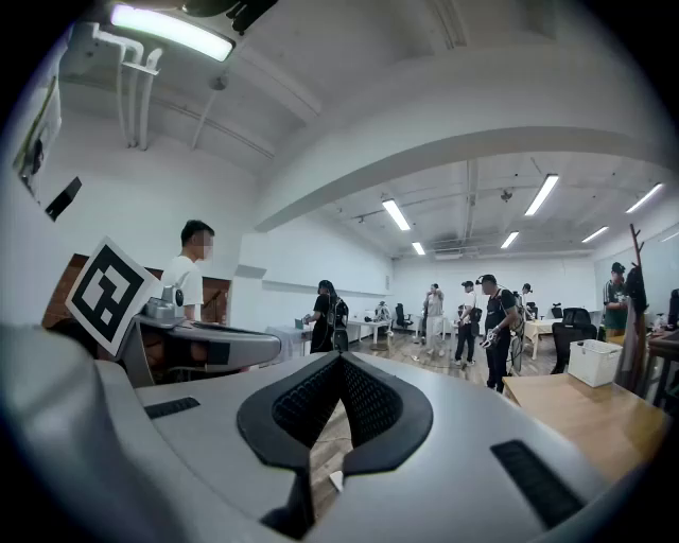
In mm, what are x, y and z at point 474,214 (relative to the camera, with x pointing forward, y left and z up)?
(3242, -3407, 1508)

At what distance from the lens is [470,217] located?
3291 millimetres

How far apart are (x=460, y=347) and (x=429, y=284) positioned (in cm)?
307.8

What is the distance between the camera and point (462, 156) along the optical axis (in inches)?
27.55

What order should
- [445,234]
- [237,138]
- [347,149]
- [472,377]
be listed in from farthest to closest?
[445,234] → [472,377] → [237,138] → [347,149]

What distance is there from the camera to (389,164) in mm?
890

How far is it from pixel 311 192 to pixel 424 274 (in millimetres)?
5362

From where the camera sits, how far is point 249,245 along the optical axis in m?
1.843

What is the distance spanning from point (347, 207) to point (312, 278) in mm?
1733

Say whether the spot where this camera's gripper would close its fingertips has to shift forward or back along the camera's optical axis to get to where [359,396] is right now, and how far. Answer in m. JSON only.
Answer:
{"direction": "back", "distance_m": 0.021}

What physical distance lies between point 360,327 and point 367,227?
2.796 m

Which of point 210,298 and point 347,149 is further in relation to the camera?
point 210,298

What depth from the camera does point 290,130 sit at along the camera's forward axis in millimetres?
1597

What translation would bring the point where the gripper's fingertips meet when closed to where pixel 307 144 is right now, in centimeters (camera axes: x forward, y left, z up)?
(130.3, 35.6, 142.7)

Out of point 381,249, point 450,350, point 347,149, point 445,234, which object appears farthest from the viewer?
point 381,249

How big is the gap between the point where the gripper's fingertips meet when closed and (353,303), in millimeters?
4095

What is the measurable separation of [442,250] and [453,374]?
4.096m

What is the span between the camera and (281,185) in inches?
61.98

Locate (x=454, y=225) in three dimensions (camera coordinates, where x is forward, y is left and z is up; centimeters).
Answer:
(379.6, -314.7, 134.6)

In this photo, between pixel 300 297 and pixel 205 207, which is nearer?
pixel 205 207

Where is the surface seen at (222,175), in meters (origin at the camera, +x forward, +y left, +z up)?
(1.630, 1.577, 1.305)

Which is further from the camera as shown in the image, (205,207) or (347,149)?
(205,207)

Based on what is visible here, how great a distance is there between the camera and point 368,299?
4.784 meters

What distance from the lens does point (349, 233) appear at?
12.949 feet

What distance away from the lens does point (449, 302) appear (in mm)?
4785

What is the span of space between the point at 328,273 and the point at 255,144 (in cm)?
253.3

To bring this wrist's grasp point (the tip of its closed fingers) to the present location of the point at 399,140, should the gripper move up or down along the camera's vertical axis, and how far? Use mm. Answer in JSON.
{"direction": "up", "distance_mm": 887}
